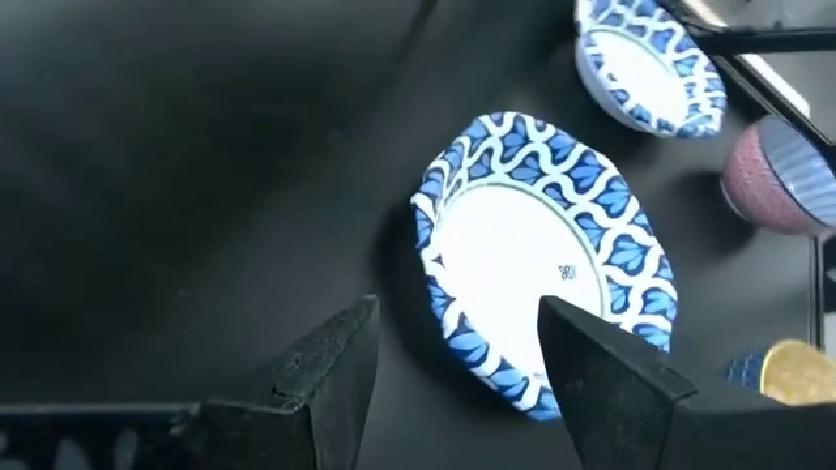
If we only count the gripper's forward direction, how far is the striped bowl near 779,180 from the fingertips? 274 mm.
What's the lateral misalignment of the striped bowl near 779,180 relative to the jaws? 308 mm right.
